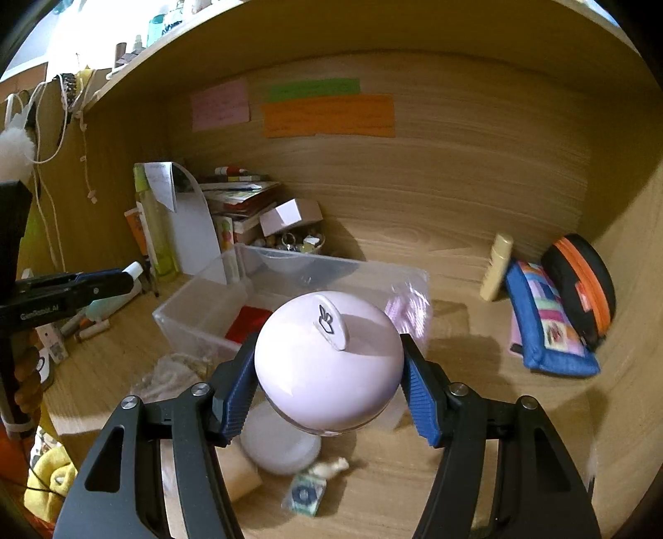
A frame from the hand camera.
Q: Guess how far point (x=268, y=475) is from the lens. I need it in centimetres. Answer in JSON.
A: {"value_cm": 15.9}
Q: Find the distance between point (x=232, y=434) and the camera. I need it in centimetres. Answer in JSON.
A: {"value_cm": 6.6}
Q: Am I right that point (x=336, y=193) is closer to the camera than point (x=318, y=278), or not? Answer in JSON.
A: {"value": false}
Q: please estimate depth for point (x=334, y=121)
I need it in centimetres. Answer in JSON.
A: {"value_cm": 32.5}
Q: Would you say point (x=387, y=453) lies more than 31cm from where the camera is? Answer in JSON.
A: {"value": false}
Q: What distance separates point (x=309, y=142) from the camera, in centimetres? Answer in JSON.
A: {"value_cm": 35.6}
